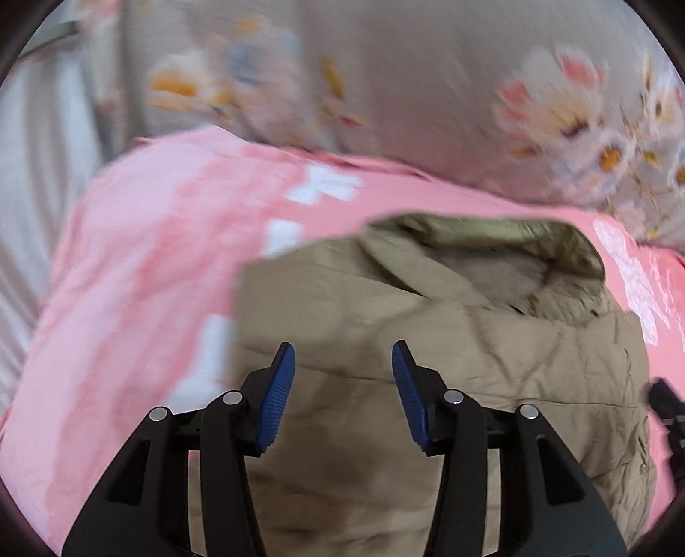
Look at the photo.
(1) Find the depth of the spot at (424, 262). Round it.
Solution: 23 centimetres
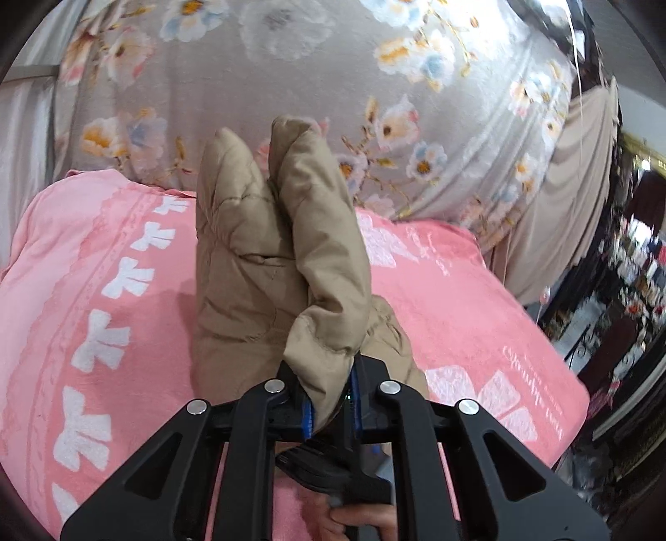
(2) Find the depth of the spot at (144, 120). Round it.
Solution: 44 centimetres
